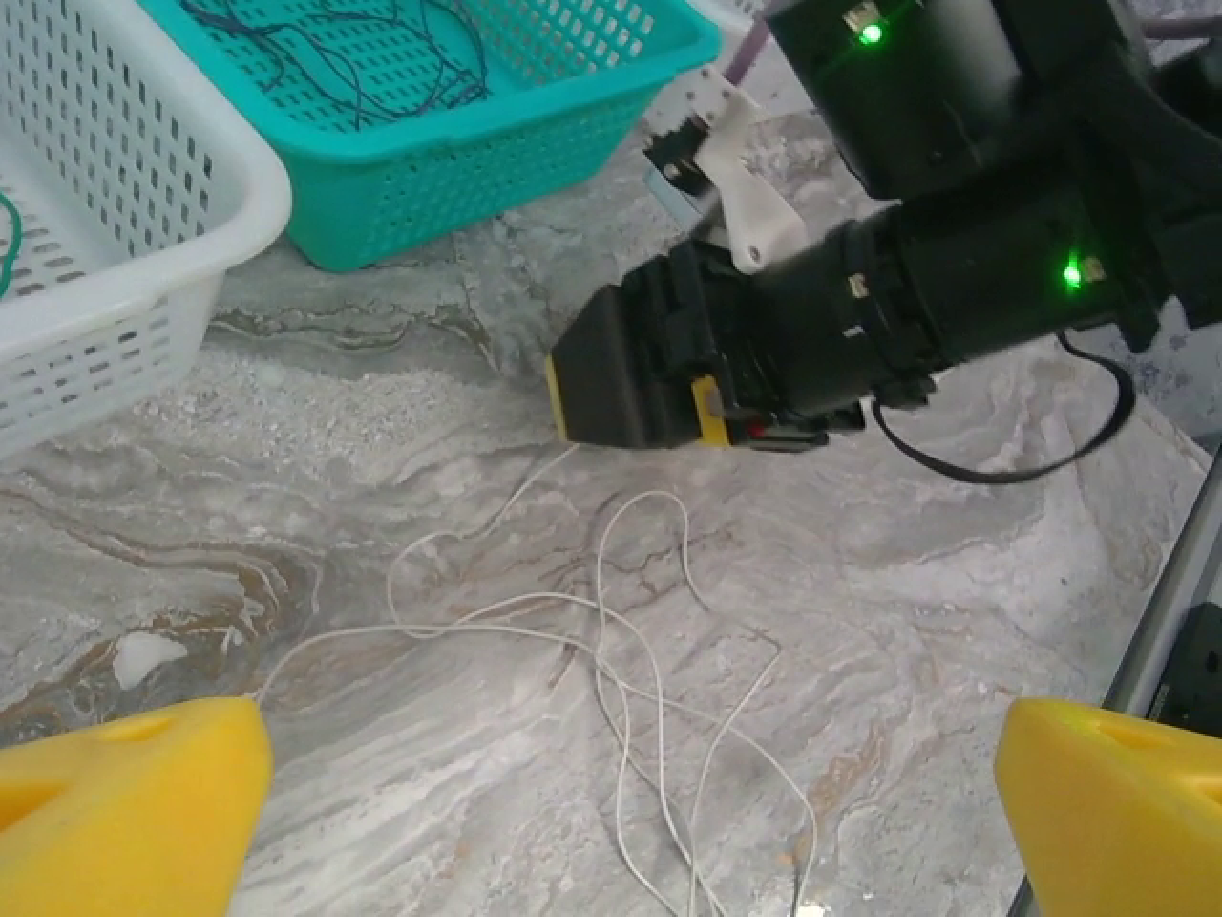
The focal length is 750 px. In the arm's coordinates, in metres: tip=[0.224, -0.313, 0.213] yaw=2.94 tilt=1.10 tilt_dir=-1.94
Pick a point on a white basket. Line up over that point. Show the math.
White basket: at (142, 182)
Going straight down, the gripper lands at: (445, 896)
Offset right in the image: about -0.158 m
Offset up in the image: about 0.228 m
Image right, in the arm's axes = (cos(yaw), sin(yaw)) = (cos(2.94), sin(2.94)) = (-0.980, 0.200)
Image up, in the arm's axes = (-sin(yaw), cos(yaw)) = (-0.200, -0.980)
Move = offset right * image right + offset up * image up = -0.158 * (-0.980, 0.200) + 0.228 * (-0.200, -0.980) = (0.109, -0.255) m
New position = tip + move = (0.224, -0.313) + (0.109, -0.255) = (0.333, -0.568) m
Length of the move = sqrt(0.109^2 + (-0.255)^2) = 0.277 m
Lined up to begin with (within 0.02 m)? 0.277 >= 0.02, so no
